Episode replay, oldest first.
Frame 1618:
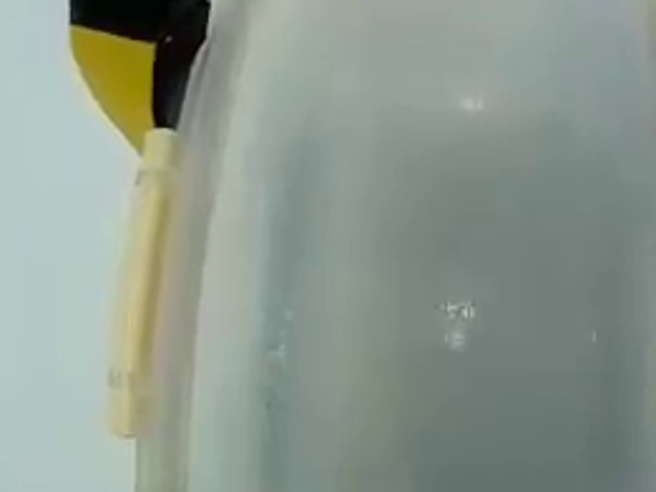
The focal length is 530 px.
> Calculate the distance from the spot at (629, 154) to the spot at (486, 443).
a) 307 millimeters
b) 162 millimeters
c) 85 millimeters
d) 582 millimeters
c
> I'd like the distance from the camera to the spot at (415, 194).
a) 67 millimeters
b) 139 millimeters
b
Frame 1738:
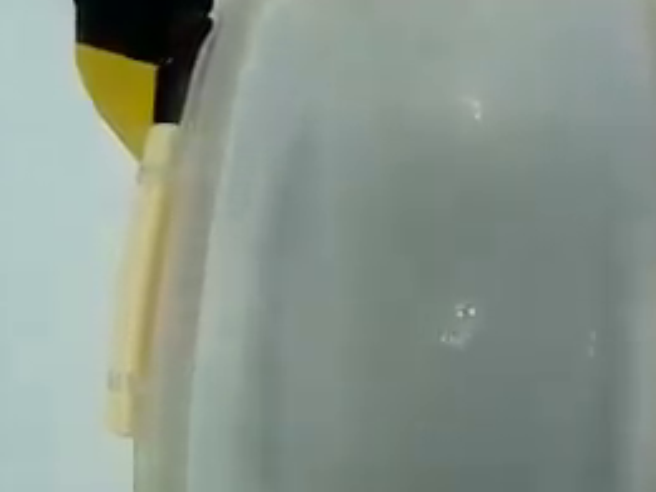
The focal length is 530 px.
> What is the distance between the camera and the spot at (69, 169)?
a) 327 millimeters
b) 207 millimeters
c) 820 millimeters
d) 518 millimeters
b
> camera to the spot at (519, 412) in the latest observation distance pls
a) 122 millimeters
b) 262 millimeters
a
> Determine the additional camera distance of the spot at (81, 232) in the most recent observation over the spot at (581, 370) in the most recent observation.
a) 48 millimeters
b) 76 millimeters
b
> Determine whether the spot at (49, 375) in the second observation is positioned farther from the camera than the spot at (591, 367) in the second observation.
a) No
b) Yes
b
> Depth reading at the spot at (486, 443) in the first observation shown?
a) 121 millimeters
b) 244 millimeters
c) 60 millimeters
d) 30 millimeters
a
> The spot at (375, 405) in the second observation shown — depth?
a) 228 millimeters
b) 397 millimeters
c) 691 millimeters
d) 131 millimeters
d
